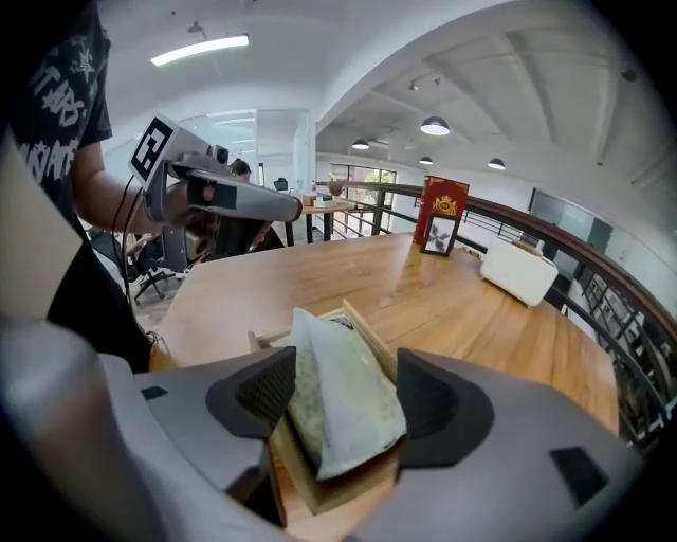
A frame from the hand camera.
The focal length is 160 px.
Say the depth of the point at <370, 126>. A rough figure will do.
4.22 m
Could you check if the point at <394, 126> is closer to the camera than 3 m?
No
